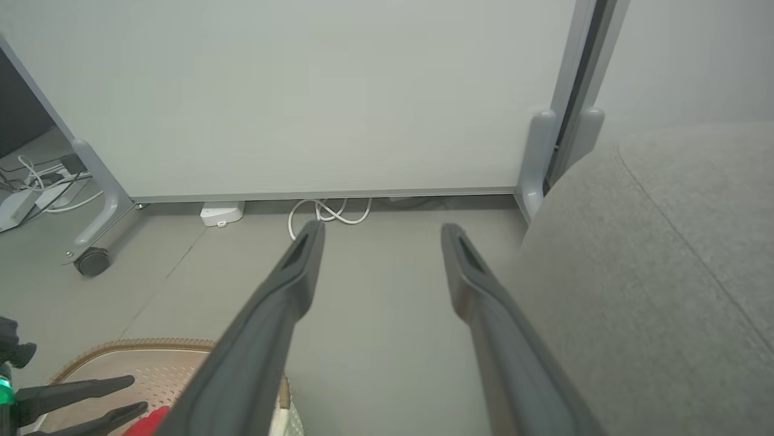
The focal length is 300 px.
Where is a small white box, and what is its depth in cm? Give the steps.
Pixel: (223, 213)
Edges: (200, 214), (243, 214)
Span in pixels = 243 − 200 = 43 px
Physical span ≈ 10.0 cm
Distance = focal length × physical span / span in pixels = 300 × 10.0 / 43 = 69.8 cm
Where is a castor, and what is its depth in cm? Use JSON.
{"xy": [91, 261], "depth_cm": 62.0}
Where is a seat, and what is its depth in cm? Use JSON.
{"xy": [665, 273], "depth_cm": 15.7}
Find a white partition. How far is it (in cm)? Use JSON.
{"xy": [302, 91], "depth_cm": 51.5}
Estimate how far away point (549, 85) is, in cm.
47.9
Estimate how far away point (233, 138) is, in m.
0.588
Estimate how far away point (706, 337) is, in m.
0.128
